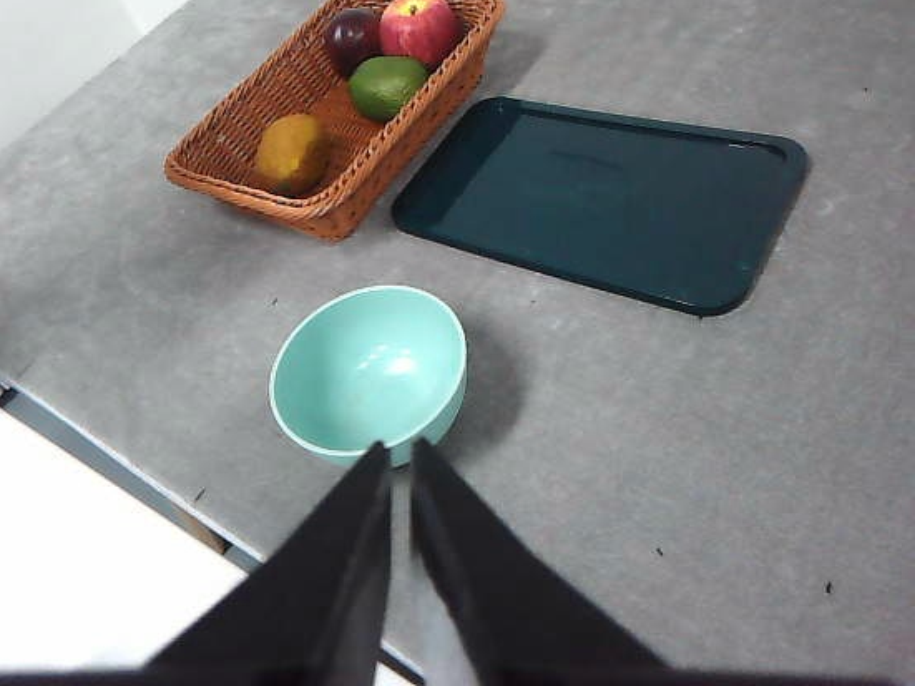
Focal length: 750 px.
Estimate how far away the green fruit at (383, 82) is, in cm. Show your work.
Actual size ≈ 6.3 cm
Edge pixels: (358, 111), (409, 56)
Size in pixels = √((409 - 358)² + (111 - 56)²) = 75 px
Depth = focal length × actual size / size in pixels = 750 × 6.3 / 75 = 63.0 cm
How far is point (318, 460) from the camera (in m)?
0.47
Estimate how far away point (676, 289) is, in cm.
46.9
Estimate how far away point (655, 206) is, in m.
0.52
